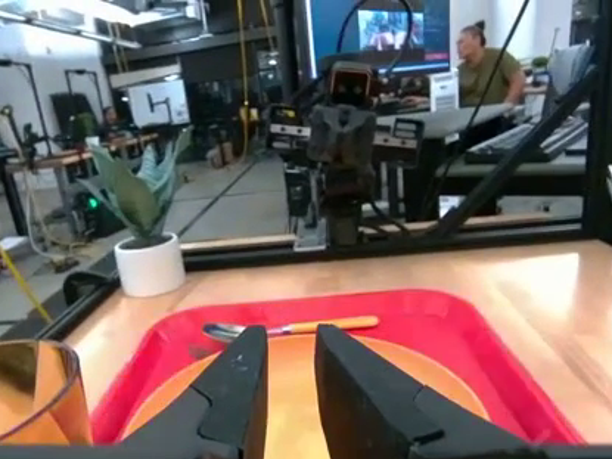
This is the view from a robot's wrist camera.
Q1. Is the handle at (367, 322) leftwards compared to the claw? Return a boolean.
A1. false

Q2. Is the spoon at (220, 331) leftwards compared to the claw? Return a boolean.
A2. true

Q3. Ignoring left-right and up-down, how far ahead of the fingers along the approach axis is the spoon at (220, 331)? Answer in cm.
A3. 38.3 cm ahead.

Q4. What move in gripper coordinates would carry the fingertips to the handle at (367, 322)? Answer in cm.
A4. Go 11.5 cm right, 17.5 cm down and 37.4 cm forward.

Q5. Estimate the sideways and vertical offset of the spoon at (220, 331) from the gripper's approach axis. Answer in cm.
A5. To center the spoon at (220, 331) on the tool axis, the gripper moves 4.7 cm left and 19.1 cm down.

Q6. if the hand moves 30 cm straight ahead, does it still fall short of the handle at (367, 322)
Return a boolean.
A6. true

